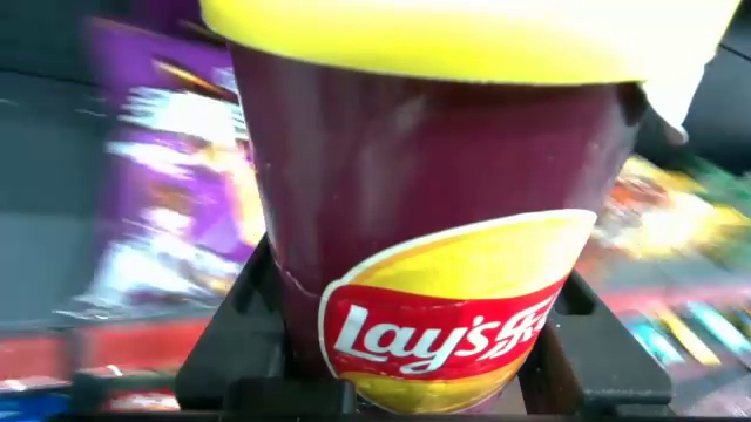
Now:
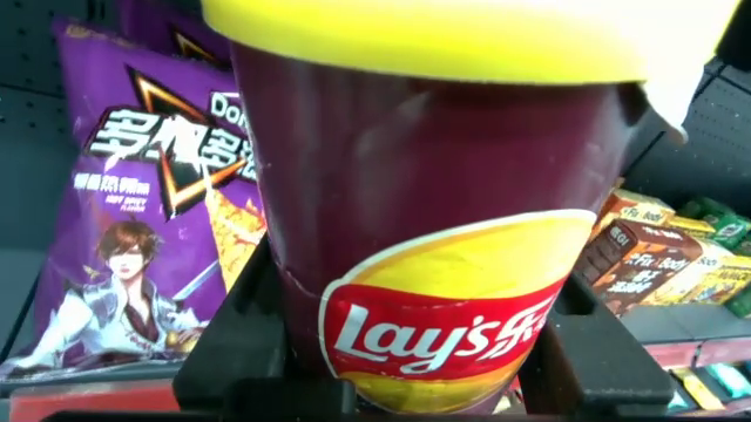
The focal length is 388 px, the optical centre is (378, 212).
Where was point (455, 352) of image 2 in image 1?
on the gripper
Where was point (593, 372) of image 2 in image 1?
on the gripper
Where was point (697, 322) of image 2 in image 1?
[682, 273]
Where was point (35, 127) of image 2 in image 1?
[70, 114]
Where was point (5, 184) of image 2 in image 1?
[51, 165]
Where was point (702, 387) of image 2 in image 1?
[698, 341]
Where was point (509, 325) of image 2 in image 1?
on the gripper
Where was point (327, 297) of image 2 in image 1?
on the gripper
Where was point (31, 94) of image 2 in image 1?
[65, 84]
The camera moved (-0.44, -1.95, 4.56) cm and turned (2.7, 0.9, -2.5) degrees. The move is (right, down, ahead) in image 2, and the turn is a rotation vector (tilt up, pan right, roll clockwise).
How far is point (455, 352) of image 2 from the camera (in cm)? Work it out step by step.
Same point in image 1: it moves with the camera, so can't triangulate
Depth by eye: about 6.8 cm
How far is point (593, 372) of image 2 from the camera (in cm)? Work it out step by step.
Same point in image 1: it moves with the camera, so can't triangulate
Depth by eye: about 7.1 cm
